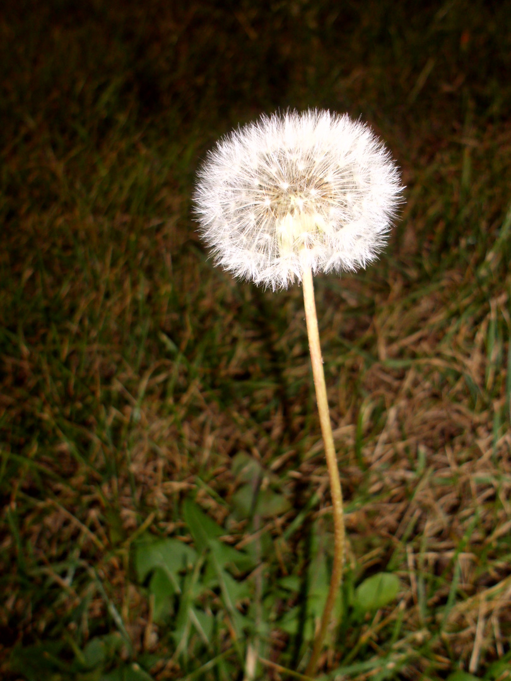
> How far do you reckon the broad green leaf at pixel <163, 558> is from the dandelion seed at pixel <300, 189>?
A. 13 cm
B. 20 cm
A
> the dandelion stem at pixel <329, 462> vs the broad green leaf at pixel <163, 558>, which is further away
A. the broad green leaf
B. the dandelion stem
A
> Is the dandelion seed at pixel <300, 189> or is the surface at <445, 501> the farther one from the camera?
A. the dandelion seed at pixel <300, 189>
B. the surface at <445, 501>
B
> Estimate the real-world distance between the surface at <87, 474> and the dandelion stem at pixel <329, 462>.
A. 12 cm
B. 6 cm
A
